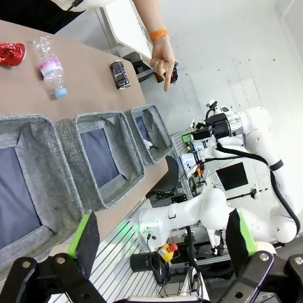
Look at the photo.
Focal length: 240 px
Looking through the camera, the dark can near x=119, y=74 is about 0.9 m away.
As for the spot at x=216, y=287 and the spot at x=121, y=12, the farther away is the spot at x=216, y=287.
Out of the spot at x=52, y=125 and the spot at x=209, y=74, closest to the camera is the spot at x=52, y=125.
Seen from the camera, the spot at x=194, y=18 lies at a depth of 3.2 m.
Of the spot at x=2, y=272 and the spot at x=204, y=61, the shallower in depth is the spot at x=2, y=272.
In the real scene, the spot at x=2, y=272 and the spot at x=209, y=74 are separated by 3.8 m, point to point.
